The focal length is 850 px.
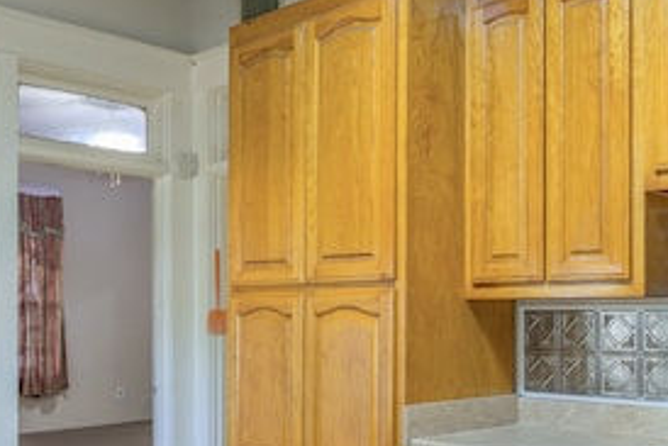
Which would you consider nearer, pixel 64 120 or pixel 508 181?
pixel 508 181

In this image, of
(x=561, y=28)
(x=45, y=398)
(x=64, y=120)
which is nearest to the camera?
(x=561, y=28)

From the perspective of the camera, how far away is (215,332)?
448 cm

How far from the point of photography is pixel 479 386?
2.96m

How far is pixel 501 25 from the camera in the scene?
9.49ft

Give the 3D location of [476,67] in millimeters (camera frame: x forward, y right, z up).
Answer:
(2950, 483, 520)

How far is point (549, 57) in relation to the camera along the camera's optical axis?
274 cm

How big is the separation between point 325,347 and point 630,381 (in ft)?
3.42

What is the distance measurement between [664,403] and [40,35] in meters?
3.17

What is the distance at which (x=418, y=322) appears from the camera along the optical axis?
9.02 feet

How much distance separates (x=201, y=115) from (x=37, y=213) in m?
5.24

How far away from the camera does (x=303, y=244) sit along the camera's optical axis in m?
3.06

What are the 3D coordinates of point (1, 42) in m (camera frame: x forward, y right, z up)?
(3.96, -1.50, 0.80)

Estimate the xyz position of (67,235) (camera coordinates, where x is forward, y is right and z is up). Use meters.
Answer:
(9.59, -2.99, -0.15)

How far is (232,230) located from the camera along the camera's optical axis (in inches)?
133

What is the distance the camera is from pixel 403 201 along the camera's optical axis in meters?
2.76

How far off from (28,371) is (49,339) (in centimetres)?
41

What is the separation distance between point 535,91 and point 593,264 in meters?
0.60

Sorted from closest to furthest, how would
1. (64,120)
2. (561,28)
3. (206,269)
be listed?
1. (561,28)
2. (206,269)
3. (64,120)

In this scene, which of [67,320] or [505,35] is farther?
[67,320]

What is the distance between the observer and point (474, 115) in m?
2.94

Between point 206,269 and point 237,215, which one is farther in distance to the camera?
point 206,269

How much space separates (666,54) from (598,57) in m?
0.22
